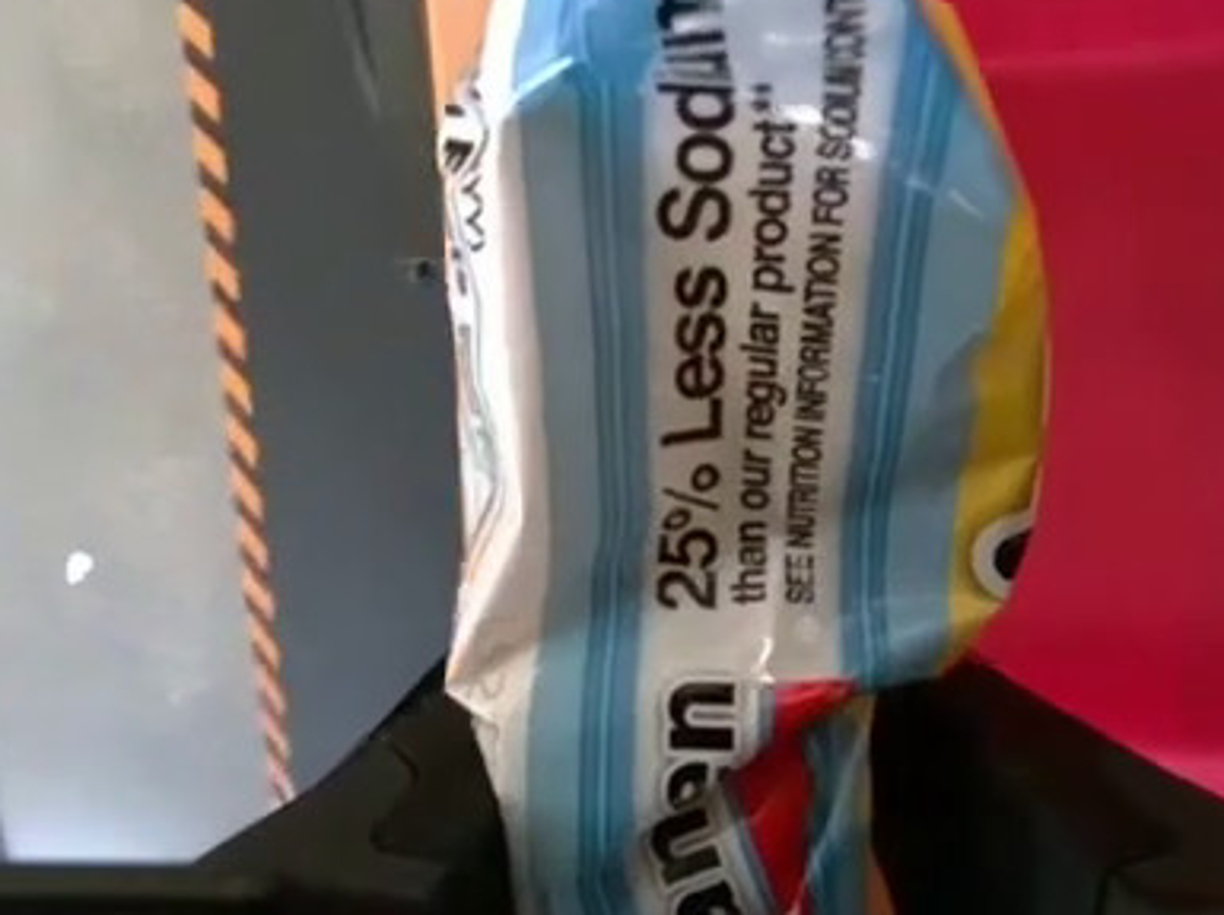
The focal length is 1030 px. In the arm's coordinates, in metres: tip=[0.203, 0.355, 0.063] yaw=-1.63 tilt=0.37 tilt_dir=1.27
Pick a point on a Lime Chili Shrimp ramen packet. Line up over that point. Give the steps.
Lime Chili Shrimp ramen packet: at (745, 297)
Spot straight below the gripper: (725, 661)
Gap right in the picture ≈ 0.012 m
Gap up in the picture ≈ 0.042 m
Picture right, in the arm's axes = (cos(yaw), sin(yaw)) = (cos(-1.63), sin(-1.63)) = (-0.059, -0.998)
Picture up, in the arm's axes = (-sin(yaw), cos(yaw)) = (0.998, -0.059)
Move = gap right × picture right + gap up × picture up = 0.012 × (-0.059, -0.998) + 0.042 × (0.998, -0.059) = (0.041, -0.014) m
New position = tip + move = (0.203, 0.355) + (0.041, -0.014) = (0.244, 0.341) m
Distance to move = √(0.041² + (-0.014)²) = 0.043 m
Lined up already (within 0.02 m)? 0.043 ≥ 0.02, so no
